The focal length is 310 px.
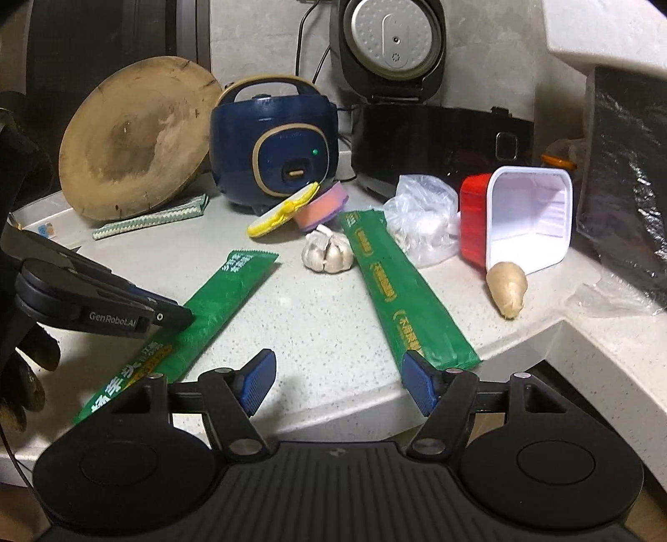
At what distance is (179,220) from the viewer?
499 millimetres

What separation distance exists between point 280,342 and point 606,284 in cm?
37.3

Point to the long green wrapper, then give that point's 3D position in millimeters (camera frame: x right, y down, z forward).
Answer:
(392, 288), at (42, 5, 240)

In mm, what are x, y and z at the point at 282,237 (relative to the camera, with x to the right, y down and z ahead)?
(-73, -59, 404)

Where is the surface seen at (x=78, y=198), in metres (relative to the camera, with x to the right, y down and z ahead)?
(-0.534, -0.173, 0.458)

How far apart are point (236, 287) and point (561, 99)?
24.68 inches

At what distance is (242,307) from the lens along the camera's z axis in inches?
10.74

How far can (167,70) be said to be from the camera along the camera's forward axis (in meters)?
0.441

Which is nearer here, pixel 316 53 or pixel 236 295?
pixel 236 295

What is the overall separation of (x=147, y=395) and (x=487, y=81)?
76.8cm

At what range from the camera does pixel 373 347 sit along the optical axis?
225 mm

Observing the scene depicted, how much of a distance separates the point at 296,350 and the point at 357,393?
60mm

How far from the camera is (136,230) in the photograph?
0.483 metres

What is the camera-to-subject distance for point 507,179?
299 mm

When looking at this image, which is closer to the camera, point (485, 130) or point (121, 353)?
point (121, 353)

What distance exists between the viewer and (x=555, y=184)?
12.23 inches

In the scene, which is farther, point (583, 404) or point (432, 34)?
point (432, 34)

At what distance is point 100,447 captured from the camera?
4.3cm
